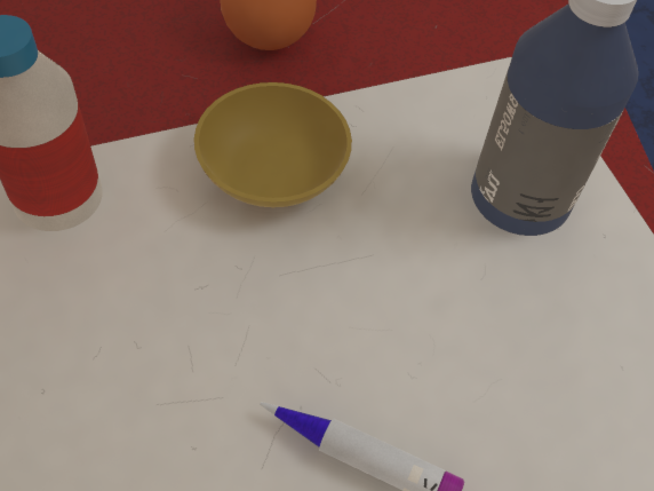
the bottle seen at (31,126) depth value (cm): 40.9
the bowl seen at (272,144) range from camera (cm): 52.2
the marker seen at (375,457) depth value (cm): 39.5
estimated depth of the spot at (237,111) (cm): 51.9
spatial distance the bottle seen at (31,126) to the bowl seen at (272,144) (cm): 16.1
